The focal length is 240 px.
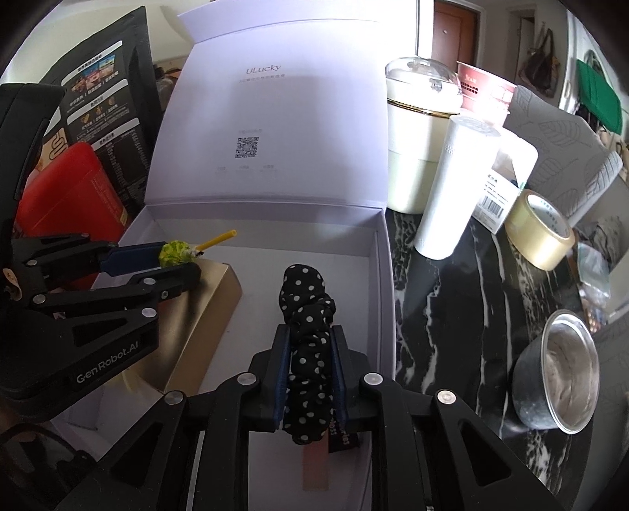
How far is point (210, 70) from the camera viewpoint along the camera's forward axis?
0.176 metres

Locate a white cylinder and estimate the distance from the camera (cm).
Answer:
(452,189), 15.5 cm

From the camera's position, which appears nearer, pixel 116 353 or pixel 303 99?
pixel 116 353

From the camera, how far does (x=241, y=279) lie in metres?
0.201

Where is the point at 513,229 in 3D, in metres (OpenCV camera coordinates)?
(0.251, -0.048, 0.216)

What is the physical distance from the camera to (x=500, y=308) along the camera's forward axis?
0.173 metres

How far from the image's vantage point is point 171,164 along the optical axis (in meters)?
0.186

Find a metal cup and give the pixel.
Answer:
[558, 381]

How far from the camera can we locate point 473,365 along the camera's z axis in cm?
14.7

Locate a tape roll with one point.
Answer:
(541, 232)

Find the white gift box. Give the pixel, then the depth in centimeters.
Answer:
[387, 283], 13.5 centimeters

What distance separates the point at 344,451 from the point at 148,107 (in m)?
0.342

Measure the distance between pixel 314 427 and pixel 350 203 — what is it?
14.4 centimetres

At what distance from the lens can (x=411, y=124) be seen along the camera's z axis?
0.163 m

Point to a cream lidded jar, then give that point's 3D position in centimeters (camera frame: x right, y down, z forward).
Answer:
(417, 157), at (9.5, -9.8, 18.2)

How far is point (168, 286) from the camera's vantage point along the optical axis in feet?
0.385

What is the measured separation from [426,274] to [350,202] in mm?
99

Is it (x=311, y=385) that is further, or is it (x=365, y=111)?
(x=365, y=111)

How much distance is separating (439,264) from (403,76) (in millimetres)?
177

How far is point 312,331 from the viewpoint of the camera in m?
0.110

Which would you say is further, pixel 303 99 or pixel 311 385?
pixel 303 99

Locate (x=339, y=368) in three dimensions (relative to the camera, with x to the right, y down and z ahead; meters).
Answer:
(0.011, 0.036, 0.082)
